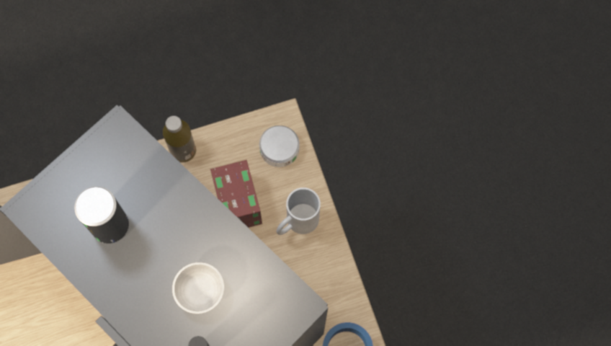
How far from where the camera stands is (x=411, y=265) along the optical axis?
2675 millimetres

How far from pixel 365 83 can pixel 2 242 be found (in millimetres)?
1487

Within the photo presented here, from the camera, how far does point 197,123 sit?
111.09 inches

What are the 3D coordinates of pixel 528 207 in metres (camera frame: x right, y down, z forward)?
(0.694, 0.106, 2.737)

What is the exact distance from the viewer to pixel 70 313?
1.765 m

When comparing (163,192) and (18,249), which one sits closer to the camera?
(163,192)

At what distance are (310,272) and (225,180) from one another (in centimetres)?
25.7

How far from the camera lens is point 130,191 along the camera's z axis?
1.539 metres

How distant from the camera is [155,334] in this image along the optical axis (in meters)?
1.458

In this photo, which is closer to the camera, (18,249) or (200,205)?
(200,205)

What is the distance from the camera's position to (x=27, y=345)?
174.4 cm

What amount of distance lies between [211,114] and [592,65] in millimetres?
1260

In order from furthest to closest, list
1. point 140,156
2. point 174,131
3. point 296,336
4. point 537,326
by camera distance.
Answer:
point 537,326 > point 174,131 > point 140,156 > point 296,336

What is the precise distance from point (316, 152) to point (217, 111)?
13.75 inches

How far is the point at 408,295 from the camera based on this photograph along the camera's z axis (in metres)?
2.645

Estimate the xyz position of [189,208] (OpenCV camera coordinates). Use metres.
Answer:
(-0.202, 0.062, 1.529)

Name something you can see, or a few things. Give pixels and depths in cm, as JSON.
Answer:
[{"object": "bottle", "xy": [179, 139], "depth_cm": 176.2}, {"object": "mug", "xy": [301, 208], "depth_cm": 183.5}]

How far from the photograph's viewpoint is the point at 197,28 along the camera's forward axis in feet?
9.623
